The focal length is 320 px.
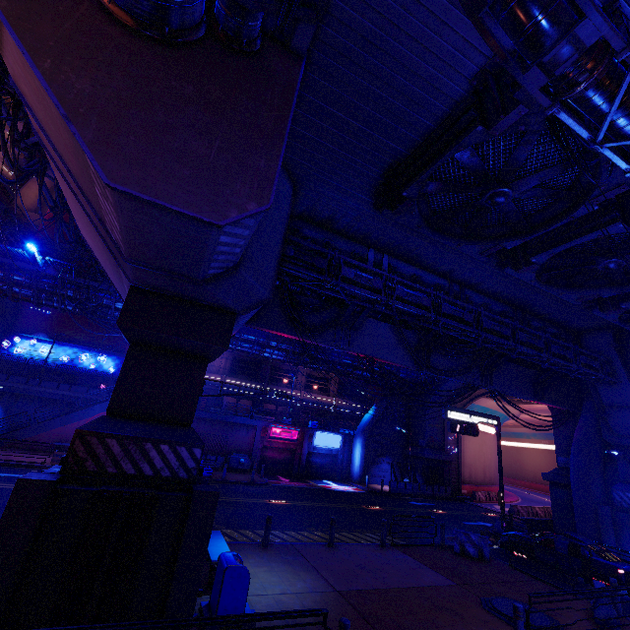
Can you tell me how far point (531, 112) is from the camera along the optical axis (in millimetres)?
6855

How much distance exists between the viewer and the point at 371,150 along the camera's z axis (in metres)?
9.72

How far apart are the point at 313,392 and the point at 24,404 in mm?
29934

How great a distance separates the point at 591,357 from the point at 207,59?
919 inches

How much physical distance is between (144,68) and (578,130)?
771 cm

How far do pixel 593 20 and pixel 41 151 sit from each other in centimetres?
1803

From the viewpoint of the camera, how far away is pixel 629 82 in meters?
5.06

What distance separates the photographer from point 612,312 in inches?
574

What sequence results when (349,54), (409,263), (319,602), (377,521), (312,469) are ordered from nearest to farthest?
1. (349,54)
2. (319,602)
3. (409,263)
4. (377,521)
5. (312,469)

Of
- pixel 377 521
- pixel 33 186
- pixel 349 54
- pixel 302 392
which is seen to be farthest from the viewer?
pixel 33 186

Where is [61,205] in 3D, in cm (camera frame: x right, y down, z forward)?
(-1324, -573, 1645)

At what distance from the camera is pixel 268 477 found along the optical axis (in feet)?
95.7

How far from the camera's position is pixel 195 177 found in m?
5.31

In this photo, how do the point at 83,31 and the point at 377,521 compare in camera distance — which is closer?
the point at 83,31

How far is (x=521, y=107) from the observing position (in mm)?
6750

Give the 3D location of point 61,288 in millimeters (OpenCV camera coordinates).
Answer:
(-18281, -1881, 22719)

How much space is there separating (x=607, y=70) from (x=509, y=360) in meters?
19.0

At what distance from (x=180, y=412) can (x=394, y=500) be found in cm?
2528

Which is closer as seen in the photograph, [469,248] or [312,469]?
[469,248]

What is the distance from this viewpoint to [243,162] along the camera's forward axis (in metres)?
5.80

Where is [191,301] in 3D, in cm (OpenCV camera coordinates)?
(-359, -39, 916)

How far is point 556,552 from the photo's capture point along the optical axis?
12.6 meters

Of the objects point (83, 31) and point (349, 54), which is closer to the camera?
point (83, 31)
